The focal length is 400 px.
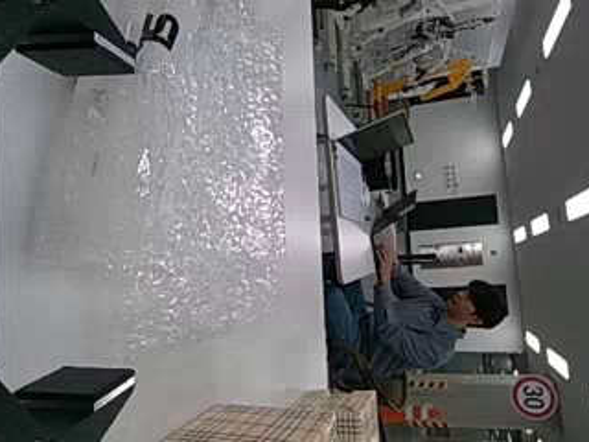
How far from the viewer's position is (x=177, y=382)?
29.9 cm

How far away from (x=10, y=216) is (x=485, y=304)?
1.89m

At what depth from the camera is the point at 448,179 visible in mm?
7309

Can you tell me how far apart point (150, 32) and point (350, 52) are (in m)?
5.05

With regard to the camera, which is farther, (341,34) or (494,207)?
(494,207)

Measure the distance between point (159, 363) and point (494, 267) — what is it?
7670 millimetres

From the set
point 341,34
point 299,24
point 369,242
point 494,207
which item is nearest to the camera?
point 299,24

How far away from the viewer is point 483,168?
7107mm

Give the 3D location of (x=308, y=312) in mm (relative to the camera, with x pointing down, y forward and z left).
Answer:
(131, 577, -21)

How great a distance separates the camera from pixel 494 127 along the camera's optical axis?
706.6 cm

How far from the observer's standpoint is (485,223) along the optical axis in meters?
7.11

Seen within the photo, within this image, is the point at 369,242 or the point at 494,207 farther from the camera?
the point at 494,207

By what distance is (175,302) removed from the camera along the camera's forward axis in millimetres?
289

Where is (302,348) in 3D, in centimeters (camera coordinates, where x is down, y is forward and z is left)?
(17.4, 54.3, -1.2)

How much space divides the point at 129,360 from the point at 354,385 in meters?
1.89

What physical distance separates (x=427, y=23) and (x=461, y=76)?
2.08m

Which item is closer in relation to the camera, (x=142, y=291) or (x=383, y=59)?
(x=142, y=291)

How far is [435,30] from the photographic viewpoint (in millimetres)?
3895

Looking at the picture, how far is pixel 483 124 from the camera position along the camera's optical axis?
7.13m

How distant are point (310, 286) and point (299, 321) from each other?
0.226 ft

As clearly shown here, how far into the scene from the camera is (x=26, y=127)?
0.21 m

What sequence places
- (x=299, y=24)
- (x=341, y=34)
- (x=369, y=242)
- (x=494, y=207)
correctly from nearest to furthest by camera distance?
(x=299, y=24), (x=369, y=242), (x=341, y=34), (x=494, y=207)

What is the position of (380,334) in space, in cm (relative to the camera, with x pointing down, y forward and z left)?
(49.3, 171.5, -37.4)
